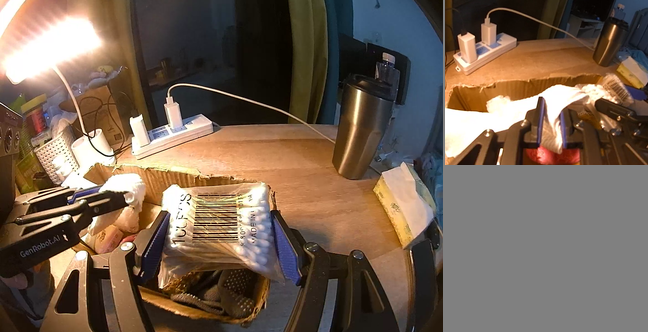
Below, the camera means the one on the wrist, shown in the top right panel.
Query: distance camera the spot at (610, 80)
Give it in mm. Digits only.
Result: 154
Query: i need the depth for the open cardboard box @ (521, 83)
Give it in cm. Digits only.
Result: 16.3
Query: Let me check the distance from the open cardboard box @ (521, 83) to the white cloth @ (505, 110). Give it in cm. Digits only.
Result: 4.4
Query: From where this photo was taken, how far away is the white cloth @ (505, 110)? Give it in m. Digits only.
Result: 0.140
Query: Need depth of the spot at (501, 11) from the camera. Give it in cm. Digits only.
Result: 57.0
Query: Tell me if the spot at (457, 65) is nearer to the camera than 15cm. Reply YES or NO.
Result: NO
